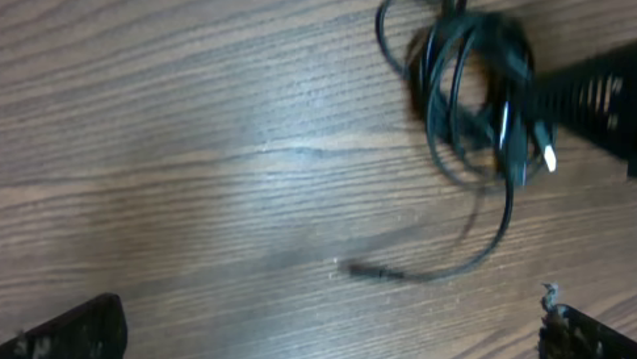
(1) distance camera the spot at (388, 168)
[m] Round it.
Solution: Roughly 0.30 metres
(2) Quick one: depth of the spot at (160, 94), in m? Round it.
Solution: Roughly 0.27 metres
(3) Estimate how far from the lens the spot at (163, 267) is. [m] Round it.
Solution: Roughly 0.27 metres
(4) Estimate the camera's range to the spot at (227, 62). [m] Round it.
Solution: Roughly 0.27 metres
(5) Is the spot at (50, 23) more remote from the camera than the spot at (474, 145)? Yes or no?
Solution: No
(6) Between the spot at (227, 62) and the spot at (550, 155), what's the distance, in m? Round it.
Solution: Roughly 0.25 metres
